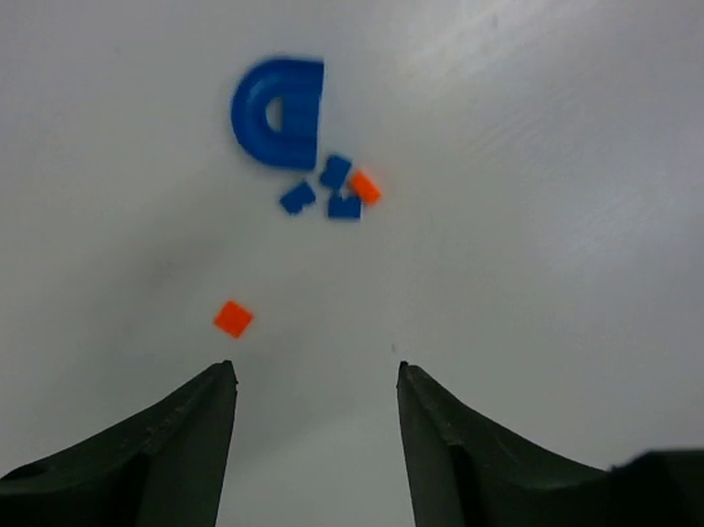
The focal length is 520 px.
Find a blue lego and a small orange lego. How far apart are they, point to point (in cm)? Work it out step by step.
Blue lego: pixel (294, 81), depth ≈ 22.4 cm
Small orange lego: pixel (363, 186), depth ≈ 24.3 cm
Gap across the image ≈ 5.2 cm
Depth gap = 24.3 - 22.4 = 1.9 cm
Total distance = sqrt(gap across the image^2 + depth gap^2) = sqrt(5.2^2 + 1.9^2) = 5.5 cm
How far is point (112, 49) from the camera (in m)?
0.23
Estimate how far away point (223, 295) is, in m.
0.27
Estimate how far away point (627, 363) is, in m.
0.28
